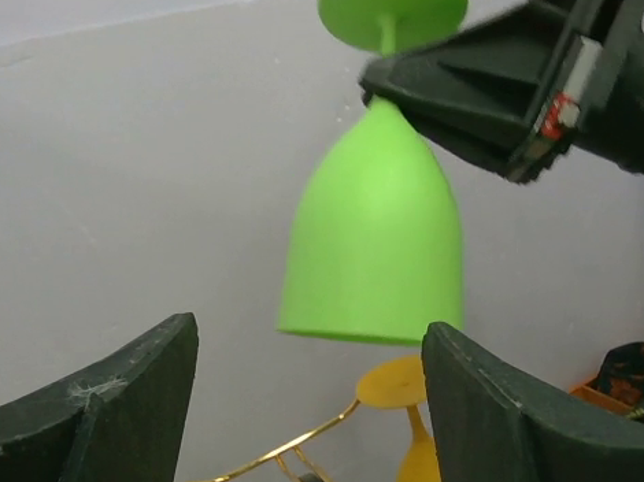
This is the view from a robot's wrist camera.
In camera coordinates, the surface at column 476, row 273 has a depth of 624 mm.
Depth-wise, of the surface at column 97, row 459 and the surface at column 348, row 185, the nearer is the surface at column 97, row 459.
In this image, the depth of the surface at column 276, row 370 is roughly 544 mm.
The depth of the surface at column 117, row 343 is 480 mm.
